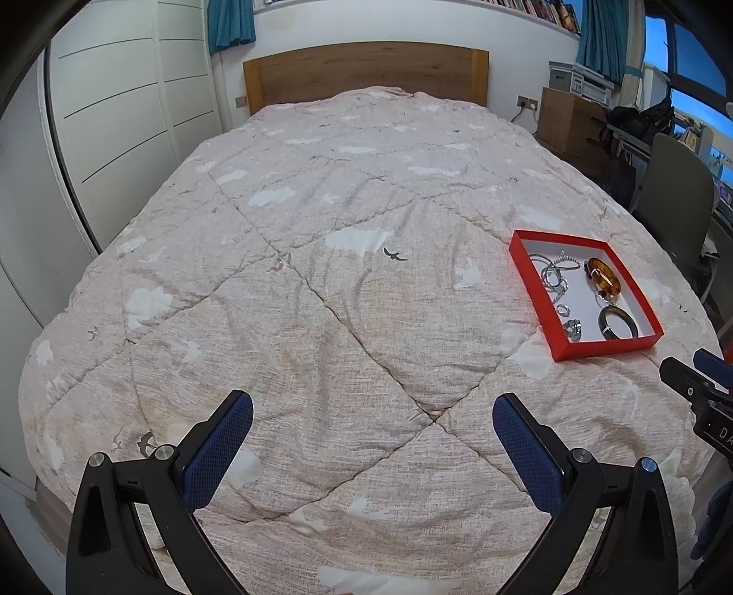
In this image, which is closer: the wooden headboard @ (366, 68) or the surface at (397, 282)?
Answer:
the surface at (397, 282)
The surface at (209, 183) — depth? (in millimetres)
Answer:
644 millimetres
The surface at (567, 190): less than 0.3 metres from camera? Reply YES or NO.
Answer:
NO
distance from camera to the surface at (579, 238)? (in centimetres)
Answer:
35.9 centimetres
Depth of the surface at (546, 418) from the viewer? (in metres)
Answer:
0.215 metres
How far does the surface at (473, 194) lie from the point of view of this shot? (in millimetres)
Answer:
511 millimetres
